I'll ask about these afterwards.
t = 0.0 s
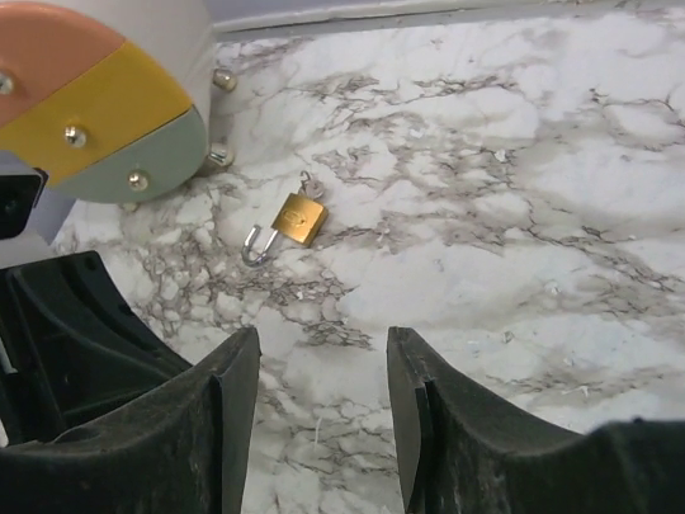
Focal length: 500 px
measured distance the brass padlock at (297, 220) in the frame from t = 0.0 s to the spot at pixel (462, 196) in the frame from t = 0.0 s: 150 millimetres
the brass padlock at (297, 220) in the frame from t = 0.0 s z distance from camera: 461 millimetres
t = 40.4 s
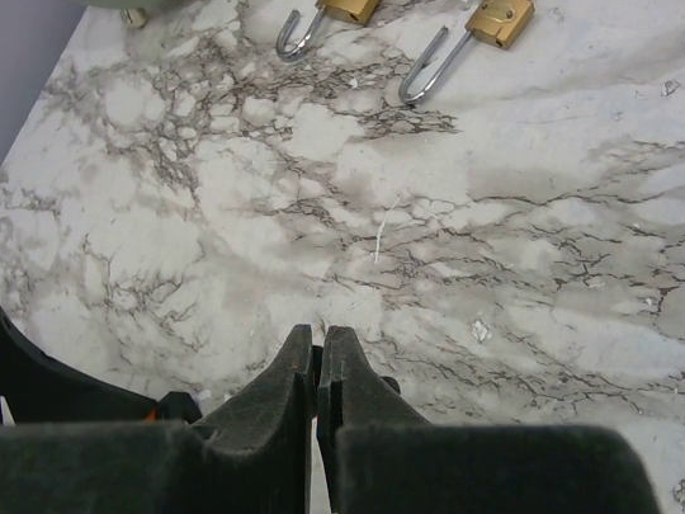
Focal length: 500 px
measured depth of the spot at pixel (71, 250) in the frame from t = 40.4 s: 452 millimetres
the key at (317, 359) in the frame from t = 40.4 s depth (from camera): 114 millimetres
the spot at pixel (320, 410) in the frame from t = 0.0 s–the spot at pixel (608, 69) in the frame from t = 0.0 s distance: 349 millimetres
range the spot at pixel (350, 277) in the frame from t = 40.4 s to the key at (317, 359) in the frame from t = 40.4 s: 175 millimetres
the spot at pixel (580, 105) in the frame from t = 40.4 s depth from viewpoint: 253 millimetres
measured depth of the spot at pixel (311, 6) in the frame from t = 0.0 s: 633 millimetres
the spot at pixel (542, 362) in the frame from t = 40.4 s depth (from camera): 221 millimetres
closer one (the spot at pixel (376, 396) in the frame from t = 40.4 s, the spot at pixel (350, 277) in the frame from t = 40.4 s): the spot at pixel (376, 396) in the frame from t = 40.4 s
